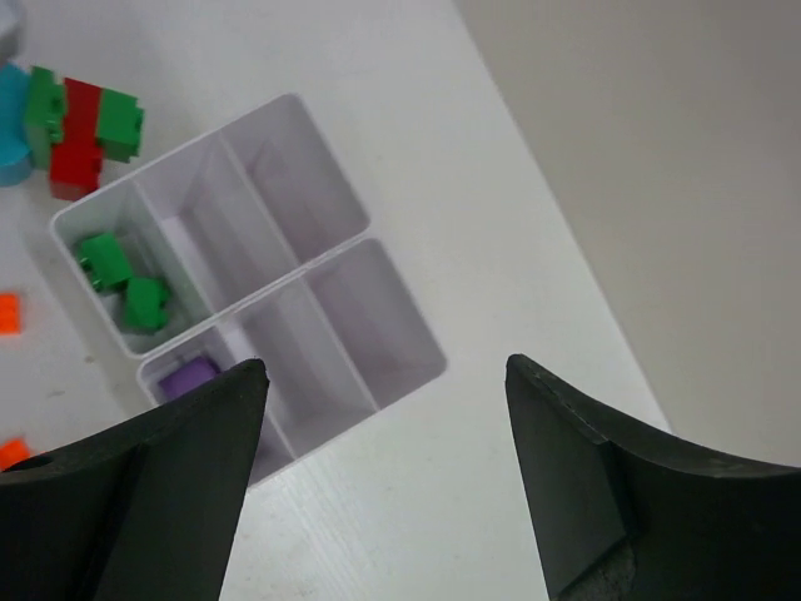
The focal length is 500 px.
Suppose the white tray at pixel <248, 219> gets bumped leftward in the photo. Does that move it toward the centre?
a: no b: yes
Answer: a
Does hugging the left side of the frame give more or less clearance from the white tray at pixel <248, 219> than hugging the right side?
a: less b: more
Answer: a
